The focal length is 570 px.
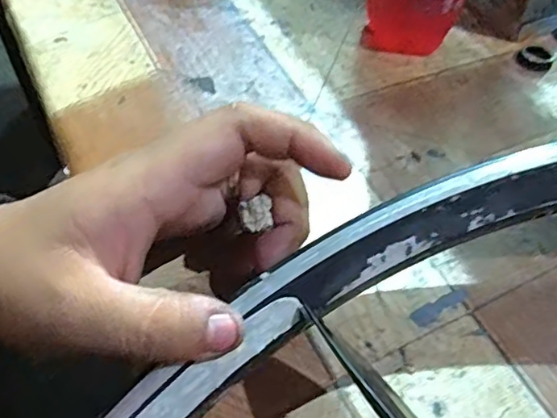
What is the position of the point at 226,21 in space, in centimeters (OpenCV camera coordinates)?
(-3.1, -11.4, 34.9)

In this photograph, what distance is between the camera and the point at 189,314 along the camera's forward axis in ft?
0.561

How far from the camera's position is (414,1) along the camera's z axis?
0.303m

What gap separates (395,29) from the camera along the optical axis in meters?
0.321

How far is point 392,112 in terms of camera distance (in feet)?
0.976

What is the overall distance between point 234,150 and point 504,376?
126mm

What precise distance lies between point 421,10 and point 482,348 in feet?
0.614

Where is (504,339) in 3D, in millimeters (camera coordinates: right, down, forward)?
(86, 50, 214)

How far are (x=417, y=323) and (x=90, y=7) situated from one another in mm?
279

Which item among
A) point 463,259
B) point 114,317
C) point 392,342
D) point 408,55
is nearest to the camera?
point 114,317

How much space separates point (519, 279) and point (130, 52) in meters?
0.238

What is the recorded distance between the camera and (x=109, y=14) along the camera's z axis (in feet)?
1.157

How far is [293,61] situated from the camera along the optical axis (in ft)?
1.071

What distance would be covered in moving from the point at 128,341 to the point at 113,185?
4.8 cm

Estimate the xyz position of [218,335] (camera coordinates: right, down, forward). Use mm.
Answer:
(-18, 38, 175)

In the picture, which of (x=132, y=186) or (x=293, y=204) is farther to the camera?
(x=293, y=204)

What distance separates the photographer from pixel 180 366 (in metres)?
0.181

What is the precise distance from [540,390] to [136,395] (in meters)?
0.140

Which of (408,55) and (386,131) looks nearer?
(386,131)

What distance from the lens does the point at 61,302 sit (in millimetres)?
169

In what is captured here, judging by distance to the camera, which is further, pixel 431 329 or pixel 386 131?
pixel 386 131

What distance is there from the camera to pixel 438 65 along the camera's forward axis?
0.327 m

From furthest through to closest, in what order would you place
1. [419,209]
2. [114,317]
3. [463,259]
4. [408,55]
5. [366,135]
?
[408,55], [366,135], [463,259], [419,209], [114,317]
